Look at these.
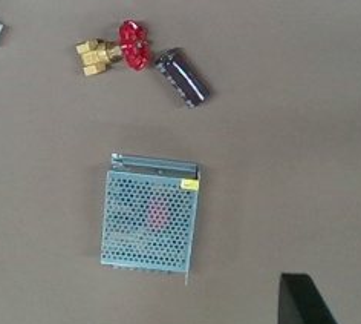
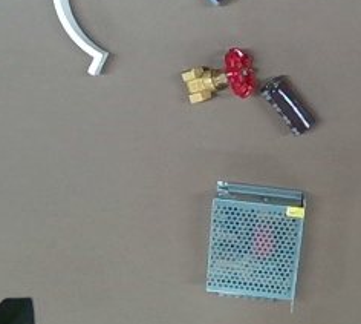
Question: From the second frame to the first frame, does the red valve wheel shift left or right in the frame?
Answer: left

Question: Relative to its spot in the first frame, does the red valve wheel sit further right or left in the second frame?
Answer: right

